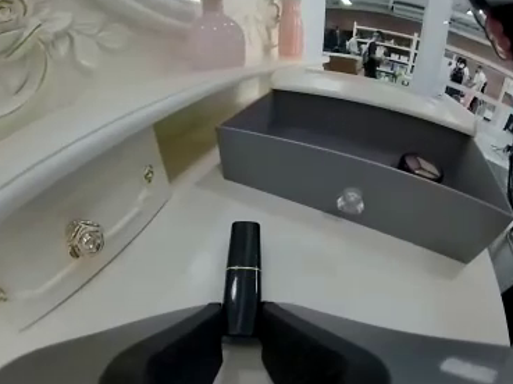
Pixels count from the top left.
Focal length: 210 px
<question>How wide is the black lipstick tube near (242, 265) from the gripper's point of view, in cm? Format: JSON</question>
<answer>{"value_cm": 2.0}</answer>
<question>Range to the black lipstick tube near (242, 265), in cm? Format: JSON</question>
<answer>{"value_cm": 12.0}</answer>
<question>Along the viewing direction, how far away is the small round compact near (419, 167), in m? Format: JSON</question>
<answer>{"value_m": 0.174}</answer>
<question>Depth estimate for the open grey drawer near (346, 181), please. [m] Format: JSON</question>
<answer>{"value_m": 0.140}</answer>
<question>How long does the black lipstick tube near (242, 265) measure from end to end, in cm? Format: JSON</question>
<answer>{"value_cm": 6.8}</answer>
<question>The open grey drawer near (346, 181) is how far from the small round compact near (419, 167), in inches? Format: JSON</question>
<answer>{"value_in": 4.5}</answer>
